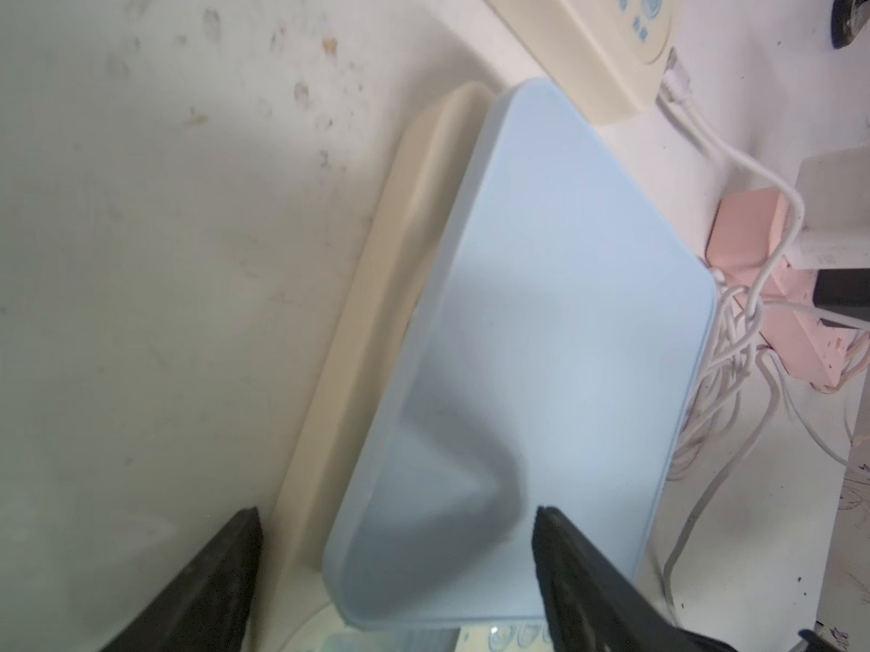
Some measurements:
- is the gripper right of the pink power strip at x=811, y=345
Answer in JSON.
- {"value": false}
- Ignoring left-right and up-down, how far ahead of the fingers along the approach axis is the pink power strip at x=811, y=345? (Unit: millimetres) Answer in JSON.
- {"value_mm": 159}
